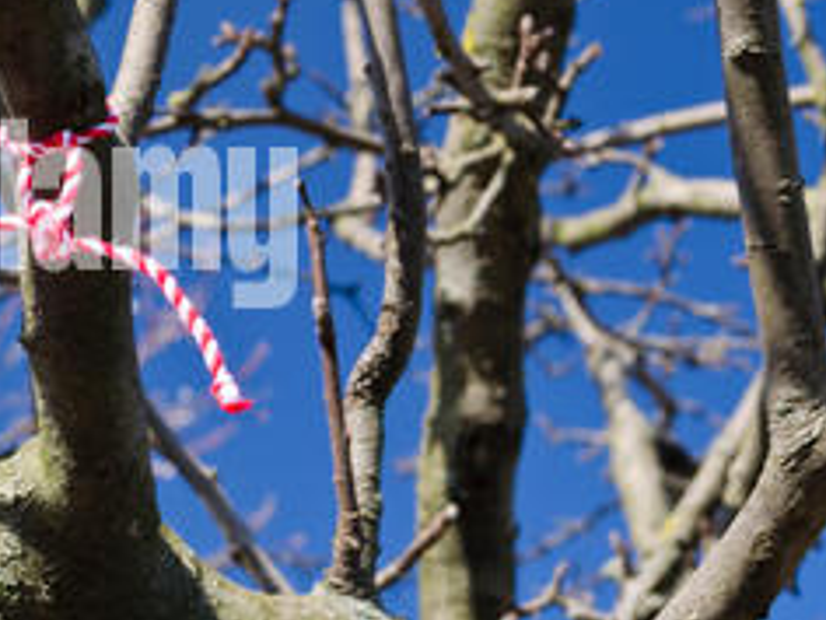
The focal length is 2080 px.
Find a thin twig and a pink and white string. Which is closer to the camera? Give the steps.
Thin twig: pixel (334, 415), depth ≈ 73.9 cm
Pink and white string: pixel (50, 257), depth ≈ 61.9 cm
Depths: 61.9 < 73.9
Answer: pink and white string
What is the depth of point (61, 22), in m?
0.596
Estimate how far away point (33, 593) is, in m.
0.674
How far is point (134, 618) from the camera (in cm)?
67.8
